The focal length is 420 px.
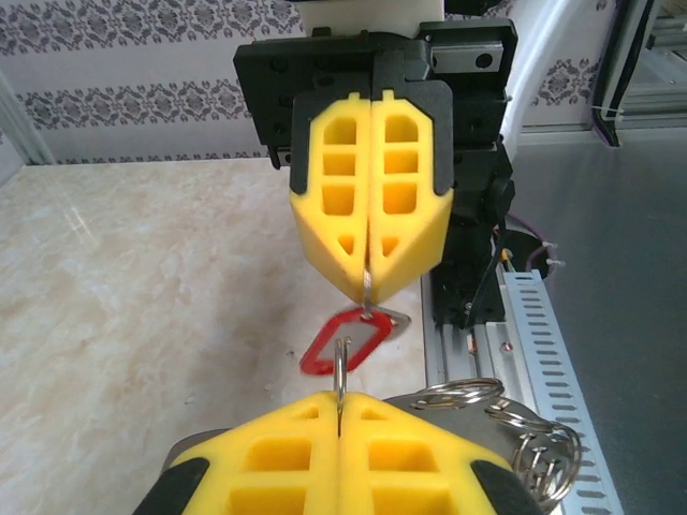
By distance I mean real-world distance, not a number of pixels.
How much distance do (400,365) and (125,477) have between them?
252 mm

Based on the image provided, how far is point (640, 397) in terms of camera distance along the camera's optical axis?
0.346 metres

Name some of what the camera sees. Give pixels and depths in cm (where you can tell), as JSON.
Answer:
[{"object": "key", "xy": [318, 358]}, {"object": "slotted rail", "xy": [525, 322], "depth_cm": 41.3}]

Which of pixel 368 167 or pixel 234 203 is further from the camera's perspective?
pixel 234 203

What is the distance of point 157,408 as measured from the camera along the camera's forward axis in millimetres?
384

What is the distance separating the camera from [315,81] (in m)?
0.148

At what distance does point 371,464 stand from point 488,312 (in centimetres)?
37.9

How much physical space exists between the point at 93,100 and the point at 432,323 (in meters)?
0.715

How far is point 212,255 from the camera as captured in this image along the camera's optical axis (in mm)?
535

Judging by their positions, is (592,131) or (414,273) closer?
(414,273)

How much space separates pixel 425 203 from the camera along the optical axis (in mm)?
126

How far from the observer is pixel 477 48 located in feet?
0.487

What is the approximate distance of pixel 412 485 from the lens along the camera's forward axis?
6.0 cm

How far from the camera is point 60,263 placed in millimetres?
554

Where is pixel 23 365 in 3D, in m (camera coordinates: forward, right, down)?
(0.435, -0.327, 0.109)

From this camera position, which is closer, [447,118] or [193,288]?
[447,118]

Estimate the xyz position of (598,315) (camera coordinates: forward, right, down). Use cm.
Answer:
(41.0, 25.7, 5.4)

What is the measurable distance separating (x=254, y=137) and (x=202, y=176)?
13.8 centimetres
